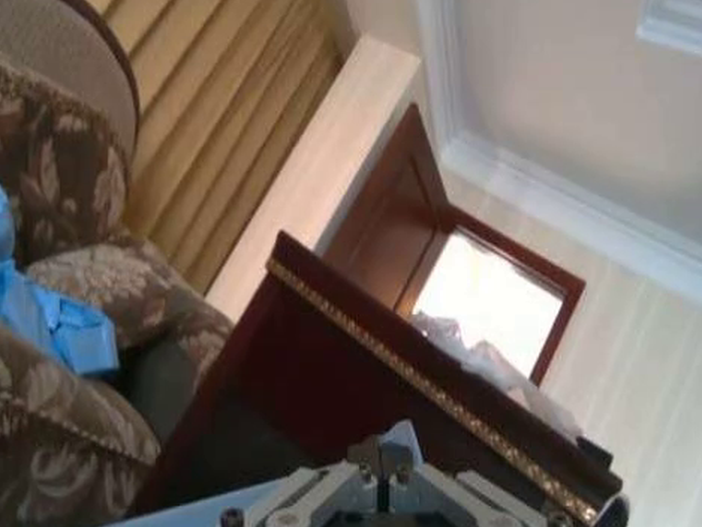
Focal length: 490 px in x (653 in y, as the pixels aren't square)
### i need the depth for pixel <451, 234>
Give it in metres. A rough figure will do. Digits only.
3.3

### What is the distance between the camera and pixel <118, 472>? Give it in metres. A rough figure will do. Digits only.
1.0

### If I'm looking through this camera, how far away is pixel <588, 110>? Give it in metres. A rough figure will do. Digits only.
2.6

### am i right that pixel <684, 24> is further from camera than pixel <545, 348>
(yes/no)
no

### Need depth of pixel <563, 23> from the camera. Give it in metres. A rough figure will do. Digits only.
2.4

